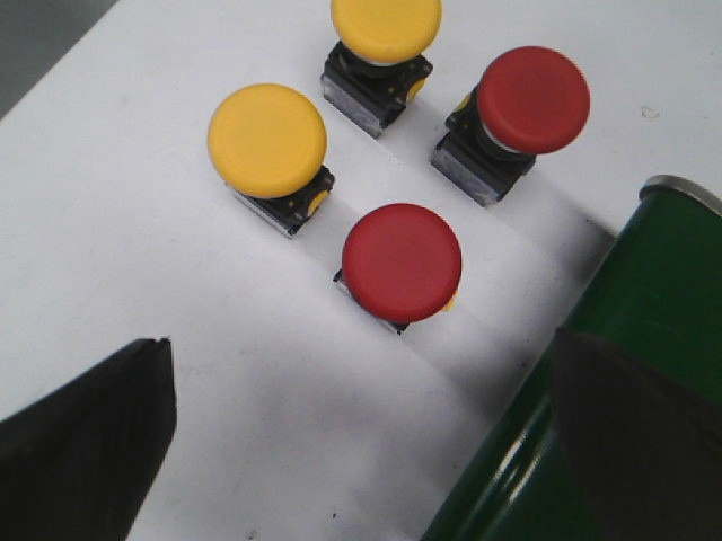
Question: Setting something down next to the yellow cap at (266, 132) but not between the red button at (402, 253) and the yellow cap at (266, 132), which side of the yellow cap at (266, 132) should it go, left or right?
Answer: Left.

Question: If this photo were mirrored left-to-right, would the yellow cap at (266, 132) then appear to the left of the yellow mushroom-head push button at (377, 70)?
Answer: No.

